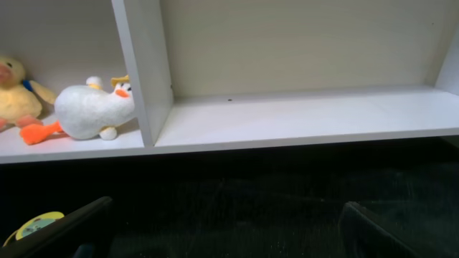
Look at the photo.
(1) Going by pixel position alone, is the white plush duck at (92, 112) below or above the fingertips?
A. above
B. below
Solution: A
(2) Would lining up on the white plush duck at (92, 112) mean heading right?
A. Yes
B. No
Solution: B
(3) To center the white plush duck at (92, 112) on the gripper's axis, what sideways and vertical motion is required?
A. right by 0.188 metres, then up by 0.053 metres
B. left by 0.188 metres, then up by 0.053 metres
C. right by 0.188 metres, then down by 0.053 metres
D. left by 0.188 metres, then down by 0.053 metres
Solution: D
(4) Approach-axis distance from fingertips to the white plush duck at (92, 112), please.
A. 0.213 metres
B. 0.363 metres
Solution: A
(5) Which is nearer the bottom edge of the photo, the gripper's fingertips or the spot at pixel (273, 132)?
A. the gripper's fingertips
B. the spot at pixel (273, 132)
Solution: A
